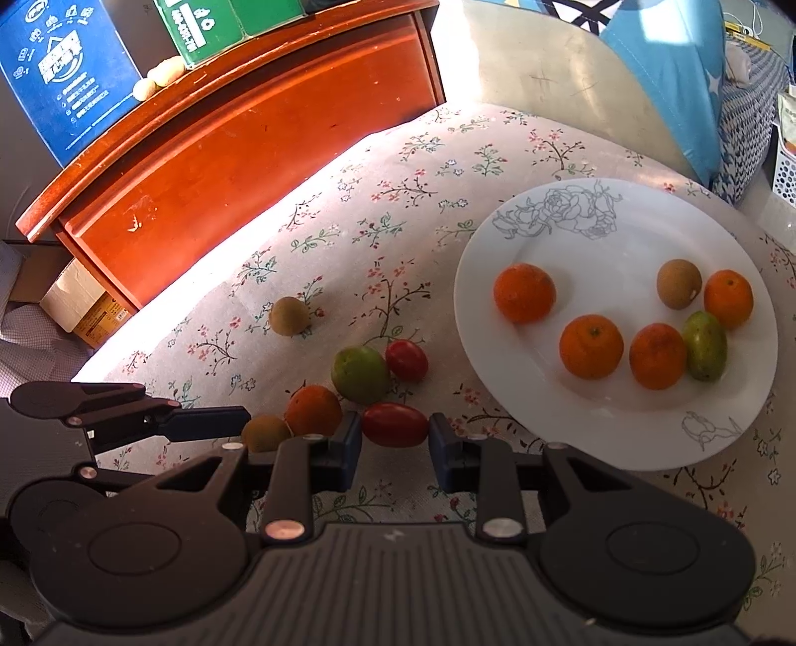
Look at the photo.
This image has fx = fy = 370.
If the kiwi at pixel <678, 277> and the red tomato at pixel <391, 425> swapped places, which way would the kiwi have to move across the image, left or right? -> left
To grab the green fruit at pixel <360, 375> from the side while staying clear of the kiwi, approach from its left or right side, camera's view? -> left
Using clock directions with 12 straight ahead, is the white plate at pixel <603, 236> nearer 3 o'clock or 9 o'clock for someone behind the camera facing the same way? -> 3 o'clock
